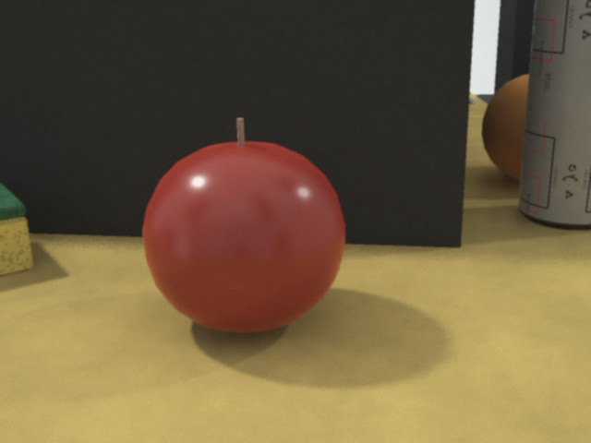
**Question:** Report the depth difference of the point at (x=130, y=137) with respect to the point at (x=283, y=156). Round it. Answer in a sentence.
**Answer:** From the camera, the point at (x=130, y=137) is more distant than the point at (x=283, y=156) by 4 inches.

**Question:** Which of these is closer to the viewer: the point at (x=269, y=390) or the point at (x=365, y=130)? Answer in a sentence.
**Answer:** Of the point at (x=269, y=390) and the point at (x=365, y=130), nearest the camera position is the point at (x=269, y=390).

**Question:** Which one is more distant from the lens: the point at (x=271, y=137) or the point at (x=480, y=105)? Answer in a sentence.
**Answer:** Comparing the point at (x=480, y=105) and the point at (x=271, y=137), the more distant object is the point at (x=480, y=105).

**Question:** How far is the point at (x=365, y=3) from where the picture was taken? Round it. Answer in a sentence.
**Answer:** The point at (x=365, y=3) appears at a camera distance of 13 inches.

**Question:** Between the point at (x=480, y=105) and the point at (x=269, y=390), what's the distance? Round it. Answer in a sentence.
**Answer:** The distance from the point at (x=480, y=105) to the point at (x=269, y=390) is 23 inches.

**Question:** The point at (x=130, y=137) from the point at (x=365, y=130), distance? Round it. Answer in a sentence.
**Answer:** The estimated distance from the point at (x=365, y=130) to the point at (x=130, y=137) is 5 inches.

